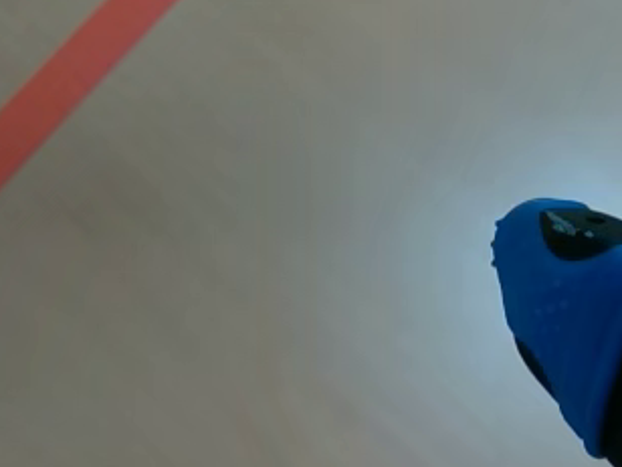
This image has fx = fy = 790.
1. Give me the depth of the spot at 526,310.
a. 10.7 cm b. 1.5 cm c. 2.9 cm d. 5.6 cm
a
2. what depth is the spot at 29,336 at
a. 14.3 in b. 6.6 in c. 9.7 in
c
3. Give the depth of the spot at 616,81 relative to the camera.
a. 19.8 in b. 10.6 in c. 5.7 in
b
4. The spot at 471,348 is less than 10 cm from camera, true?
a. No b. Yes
a
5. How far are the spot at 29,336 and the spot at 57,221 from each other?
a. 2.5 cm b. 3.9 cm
b
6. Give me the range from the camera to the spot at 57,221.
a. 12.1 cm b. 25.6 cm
b
